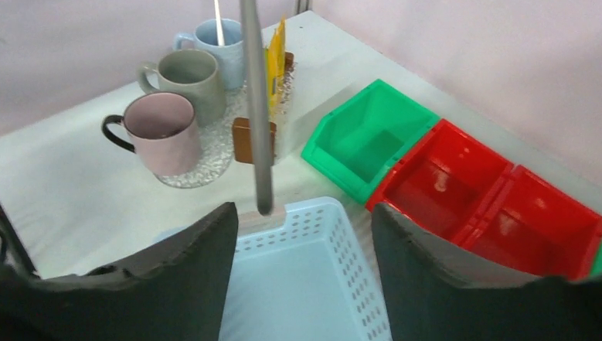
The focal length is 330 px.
(1) Looking at this photo, what's the depth of the surface at x=396, y=308? Report lengths in cm. Round it.
Solution: Roughly 11 cm.
(2) Looking at this photo, what's the depth of the surface at x=463, y=231? Report lengths in cm. Round it.
Solution: Roughly 39 cm.
(3) Looking at this photo, what's the depth of the surface at x=249, y=185? Report lengths in cm. Round it.
Solution: Roughly 49 cm.
(4) Looking at this photo, what's the depth of the surface at x=451, y=209? Report lengths in cm. Round it.
Solution: Roughly 49 cm.
(5) Looking at this photo, what's the depth of the surface at x=12, y=18? Report lengths in cm. Round it.
Solution: Roughly 47 cm.
